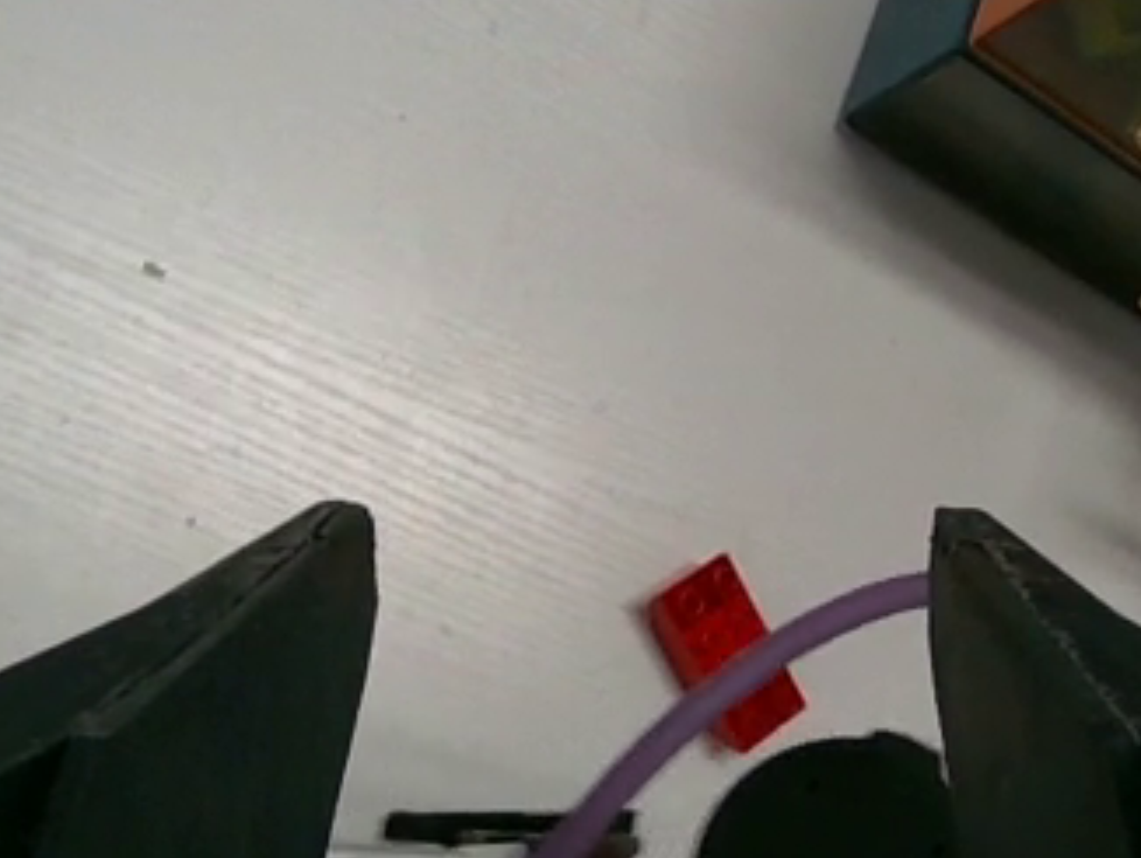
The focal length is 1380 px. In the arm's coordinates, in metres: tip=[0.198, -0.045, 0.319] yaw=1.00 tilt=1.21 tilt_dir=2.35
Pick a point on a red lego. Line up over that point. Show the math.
Red lego: pixel (701, 614)
Where the gripper would land: (160, 676)
Gap right in the picture ≈ 0.170 m
Gap up in the picture ≈ 0.026 m
Picture right, in the arm's axes = (cos(yaw), sin(yaw)) = (cos(1.00), sin(1.00)) = (0.540, 0.841)
Picture up, in the arm's axes = (-sin(yaw), cos(yaw)) = (-0.841, 0.540)
Move = gap right * picture right + gap up * picture up = 0.170 * (0.540, 0.841) + 0.026 * (-0.841, 0.540) = (0.070, 0.157) m
New position = tip + move = (0.198, -0.045) + (0.070, 0.157) = (0.268, 0.112) m
Length of the move = sqrt(0.070^2 + 0.157^2) = 0.172 m
Lined up before moving (within 0.02 m)? 0.172 >= 0.02, so no
